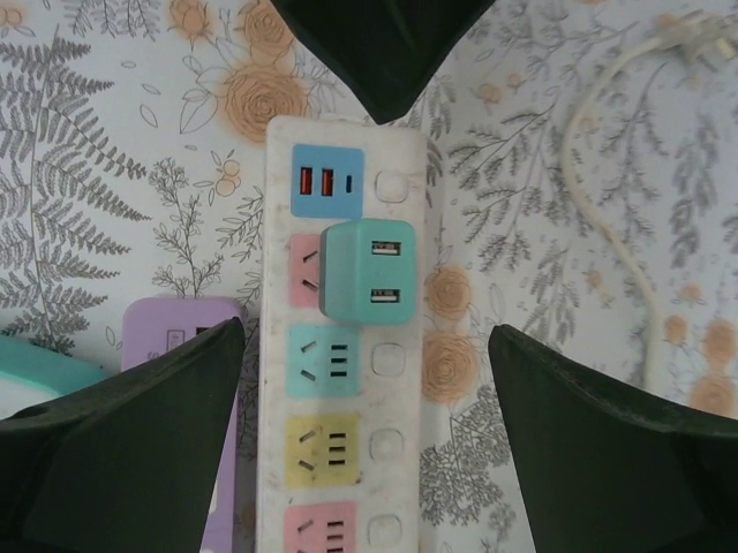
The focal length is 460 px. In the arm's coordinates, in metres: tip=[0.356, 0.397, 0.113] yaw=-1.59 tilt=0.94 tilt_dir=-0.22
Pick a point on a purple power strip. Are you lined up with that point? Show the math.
Purple power strip: pixel (157, 323)
Where the gripper would land if lowered straight down: (350, 327)
Gap right in the picture ≈ -0.076 m
Gap up in the picture ≈ 0.001 m
Picture right, in the arm's axes = (cos(yaw), sin(yaw)) = (cos(-1.59), sin(-1.59)) = (-0.019, -1.000)
Picture up, in the arm's axes = (-sin(yaw), cos(yaw)) = (1.000, -0.019)
Move = gap right × picture right + gap up × picture up = -0.076 × (-0.019, -1.000) + 0.001 × (1.000, -0.019) = (0.002, 0.076) m
Goal = tip + move = (0.356, 0.397) + (0.002, 0.076) = (0.358, 0.473) m
Distance to move = √(0.002² + 0.076²) = 0.076 m
Lined up (within 0.02 m)? 0.076 ≥ 0.02, so no
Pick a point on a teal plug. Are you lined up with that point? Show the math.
Teal plug: pixel (367, 254)
Where the gripper would land if lowered straight down: (350, 327)
Gap right in the picture ≈ 0.004 m
Gap up in the picture ≈ 0.027 m
Picture right, in the arm's axes = (cos(yaw), sin(yaw)) = (cos(-1.59), sin(-1.59)) = (-0.019, -1.000)
Picture up, in the arm's axes = (-sin(yaw), cos(yaw)) = (1.000, -0.019)
Move = gap right × picture right + gap up × picture up = 0.004 × (-0.019, -1.000) + 0.027 × (1.000, -0.019) = (0.027, -0.005) m
Goal = tip + move = (0.356, 0.397) + (0.027, -0.005) = (0.383, 0.392) m
Distance to move = √(0.027² + (-0.005)²) = 0.027 m
Lined up (within 0.02 m)? 0.027 ≥ 0.02, so no
